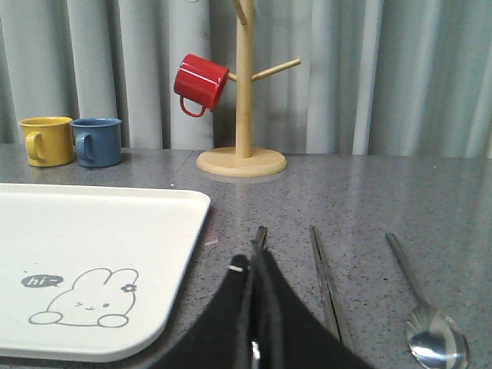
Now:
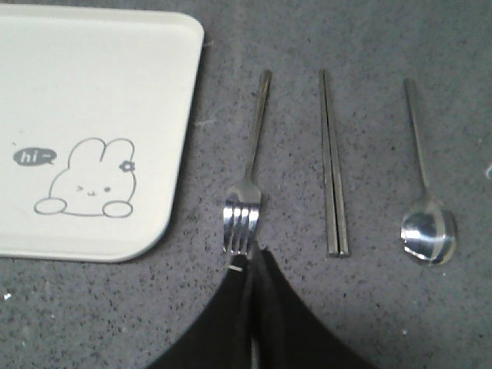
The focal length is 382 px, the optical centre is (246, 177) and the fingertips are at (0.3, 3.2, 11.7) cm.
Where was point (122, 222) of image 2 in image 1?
[116, 331]
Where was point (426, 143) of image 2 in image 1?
[416, 276]
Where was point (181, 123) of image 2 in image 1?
[185, 257]
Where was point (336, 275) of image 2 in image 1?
out of view
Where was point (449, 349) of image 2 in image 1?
out of view
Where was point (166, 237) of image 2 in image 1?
[159, 346]
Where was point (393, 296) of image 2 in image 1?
out of view
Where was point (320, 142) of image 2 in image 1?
[315, 273]
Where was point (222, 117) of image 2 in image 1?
[222, 256]
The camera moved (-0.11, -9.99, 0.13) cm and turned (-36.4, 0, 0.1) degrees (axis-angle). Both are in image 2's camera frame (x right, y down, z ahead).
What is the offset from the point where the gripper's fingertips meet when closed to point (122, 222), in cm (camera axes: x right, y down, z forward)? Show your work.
In image 1: (116, 331)
Lens distortion: small
With the camera's turn undone = (116, 331) rotated by (36.4, 0, -0.1) degrees = (122, 79)
Disparity in y = 79 - 222 = -143 px
Pixels from centre = 79 - 177 = -98 px
Depth = (focal length * move down - pixels from centre * move ahead) / disparity = (382 * (-9.99) - (-98) * 0.13) / (-143) = (-3816.18 - (-12.74)) / (-143) = -3803.44 / (-143) = 26.6 cm
Right of the camera = (x - centre x) * depth / focal length = (122 - 246) * 26.6 / 382 = -8.6 cm
Down from the camera = (y - centre y) * depth / focal length = (222 - 177) * 26.6 / 382 = 3.1 cm
From the fingertips = (right, down, depth) - fingertips = (-8.6, 3.1, 26.6) - (0.3, 3.2, 11.7) = (-8.9, -0.1, 14.9) cm
If I closed now, would that point be between the fingertips? no
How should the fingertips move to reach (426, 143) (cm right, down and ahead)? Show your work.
In image 1: (416, 276)
Lens distortion: small
With the camera's turn undone = (416, 276) rotated by (36.4, 0, -0.1) degrees = (423, 23)
Disparity in y = 23 - 143 = -120 px
Pixels from centre = 23 - 177 = -154 px
Depth = (focal length * move down - pixels from centre * move ahead) / disparity = (382 * (-9.99) - (-154) * 0.13) / (-120) = (-3816.18 - (-20.02)) / (-120) = -3796.16 / (-120) = 31.6 cm
Right of the camera = (x - centre x) * depth / focal length = (426 - 246) * 31.6 / 382 = 14.9 cm
Down from the camera = (y - centre y) * depth / focal length = (143 - 177) * 31.6 / 382 = -2.8 cm
From the fingertips = (right, down, depth) - fingertips = (14.9, -2.8, 31.6) - (0.3, 3.2, 11.7) = (14.6, -6.0, 19.9) cm
If I closed now, would that point be between the fingertips? no
